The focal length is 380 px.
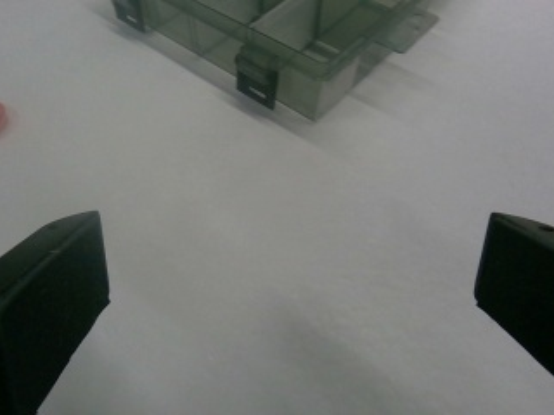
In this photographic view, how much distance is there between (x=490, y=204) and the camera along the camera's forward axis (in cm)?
19.2

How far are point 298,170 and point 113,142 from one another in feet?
0.345

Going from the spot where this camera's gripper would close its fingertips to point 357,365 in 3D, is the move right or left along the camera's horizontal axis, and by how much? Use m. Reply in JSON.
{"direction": "right", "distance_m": 0.030}

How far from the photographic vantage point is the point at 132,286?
0.163m

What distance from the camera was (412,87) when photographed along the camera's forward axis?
0.772 ft

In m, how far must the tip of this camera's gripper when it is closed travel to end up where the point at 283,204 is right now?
0.076

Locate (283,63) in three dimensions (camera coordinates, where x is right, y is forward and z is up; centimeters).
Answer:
(0.3, 19.3, 7.4)

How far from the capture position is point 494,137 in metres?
0.216

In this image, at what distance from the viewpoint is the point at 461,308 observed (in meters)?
0.164

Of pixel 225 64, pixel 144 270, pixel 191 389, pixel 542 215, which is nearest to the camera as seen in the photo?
pixel 191 389

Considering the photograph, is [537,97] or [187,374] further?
[537,97]

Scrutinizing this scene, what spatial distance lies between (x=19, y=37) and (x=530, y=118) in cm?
33.7

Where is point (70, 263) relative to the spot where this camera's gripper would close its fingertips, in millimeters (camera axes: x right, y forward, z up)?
(-43, -41, -5)

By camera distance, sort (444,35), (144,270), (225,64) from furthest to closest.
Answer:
(444,35), (225,64), (144,270)

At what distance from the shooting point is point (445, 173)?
201 mm

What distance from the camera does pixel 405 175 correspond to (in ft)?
0.657

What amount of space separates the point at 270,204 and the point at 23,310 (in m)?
0.136

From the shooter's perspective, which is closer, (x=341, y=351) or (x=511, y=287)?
(x=511, y=287)

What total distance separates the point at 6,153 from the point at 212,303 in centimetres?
14.9

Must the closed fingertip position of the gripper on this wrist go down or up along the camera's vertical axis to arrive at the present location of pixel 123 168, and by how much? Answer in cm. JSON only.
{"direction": "up", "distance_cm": 2.7}

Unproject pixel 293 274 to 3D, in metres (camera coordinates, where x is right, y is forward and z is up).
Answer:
(0.007, 0.170, -0.030)

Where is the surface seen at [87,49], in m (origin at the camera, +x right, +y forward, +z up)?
(-0.130, 0.249, 0.109)

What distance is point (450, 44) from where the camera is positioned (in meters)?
0.258

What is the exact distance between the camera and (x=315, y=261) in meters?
0.173

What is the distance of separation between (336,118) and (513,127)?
0.326 feet

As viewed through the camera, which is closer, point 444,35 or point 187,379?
point 187,379

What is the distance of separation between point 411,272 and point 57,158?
7.54 inches
